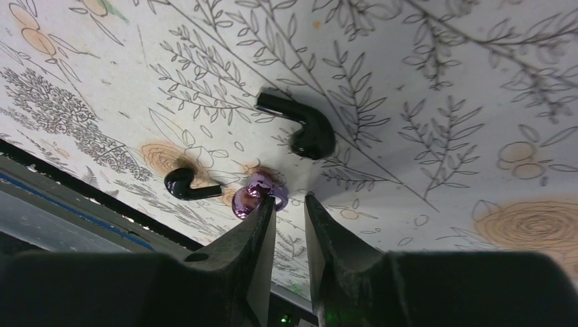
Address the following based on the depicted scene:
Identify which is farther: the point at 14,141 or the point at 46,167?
the point at 46,167

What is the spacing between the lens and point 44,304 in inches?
1.19

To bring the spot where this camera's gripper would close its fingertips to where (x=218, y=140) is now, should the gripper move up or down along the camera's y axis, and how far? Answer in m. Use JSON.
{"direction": "up", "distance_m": 0.030}

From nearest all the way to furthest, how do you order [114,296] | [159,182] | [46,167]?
[114,296] < [159,182] < [46,167]

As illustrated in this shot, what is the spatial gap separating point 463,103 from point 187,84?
9.2 cm

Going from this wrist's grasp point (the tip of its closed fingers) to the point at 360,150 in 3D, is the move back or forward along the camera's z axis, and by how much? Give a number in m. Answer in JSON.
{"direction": "back", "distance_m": 0.039}

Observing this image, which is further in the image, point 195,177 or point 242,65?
point 195,177

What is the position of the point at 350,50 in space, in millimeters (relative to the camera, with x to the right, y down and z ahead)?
(16, -32, 80)

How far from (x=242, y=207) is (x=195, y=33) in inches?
3.31

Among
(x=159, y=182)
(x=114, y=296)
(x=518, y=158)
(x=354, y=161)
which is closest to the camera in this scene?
(x=114, y=296)

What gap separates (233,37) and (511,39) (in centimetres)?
7.2

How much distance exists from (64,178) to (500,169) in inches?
11.55

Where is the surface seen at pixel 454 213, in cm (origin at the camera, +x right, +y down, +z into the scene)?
(6.9, 2.0, 12.4)

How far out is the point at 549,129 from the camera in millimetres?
82

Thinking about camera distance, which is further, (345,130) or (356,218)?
(356,218)

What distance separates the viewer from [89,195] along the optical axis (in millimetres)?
254

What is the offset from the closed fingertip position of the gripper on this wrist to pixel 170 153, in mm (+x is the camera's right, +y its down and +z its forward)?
(-62, -25, 4)

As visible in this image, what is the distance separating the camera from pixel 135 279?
0.032m

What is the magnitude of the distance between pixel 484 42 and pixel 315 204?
0.083m

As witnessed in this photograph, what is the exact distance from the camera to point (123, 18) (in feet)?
0.307

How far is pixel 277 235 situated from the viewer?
0.200 metres

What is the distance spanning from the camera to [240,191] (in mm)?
148

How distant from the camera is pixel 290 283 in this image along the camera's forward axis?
0.948 ft

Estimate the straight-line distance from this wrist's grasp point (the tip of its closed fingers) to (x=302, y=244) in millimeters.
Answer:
63

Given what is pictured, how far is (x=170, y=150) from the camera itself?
15.1cm

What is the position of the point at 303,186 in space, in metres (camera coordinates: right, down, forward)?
(0.006, 0.009, 0.142)

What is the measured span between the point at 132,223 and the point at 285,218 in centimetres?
17.7
